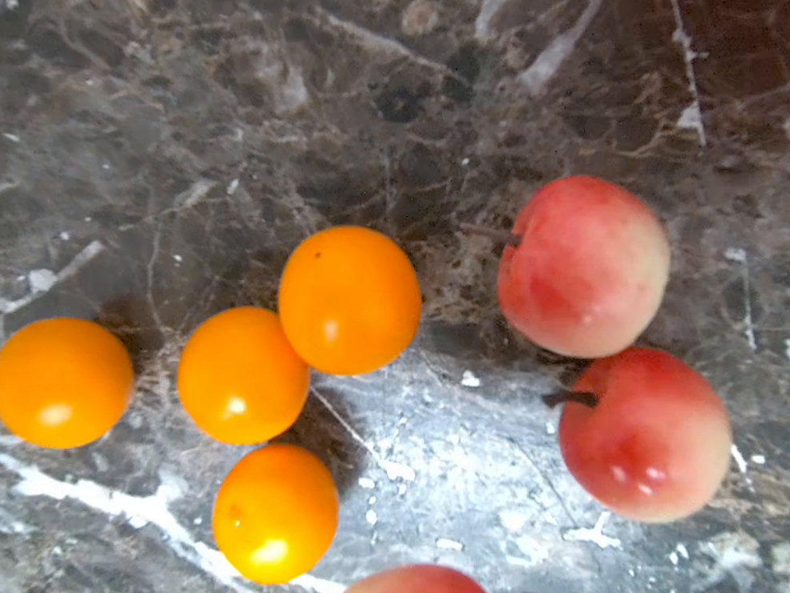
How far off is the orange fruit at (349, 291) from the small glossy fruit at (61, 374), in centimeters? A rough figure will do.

around 8 cm

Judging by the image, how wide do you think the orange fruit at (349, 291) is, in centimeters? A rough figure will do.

around 3 cm

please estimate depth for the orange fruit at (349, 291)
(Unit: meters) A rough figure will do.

around 0.12 m

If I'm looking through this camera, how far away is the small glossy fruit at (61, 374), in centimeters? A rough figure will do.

around 14 cm

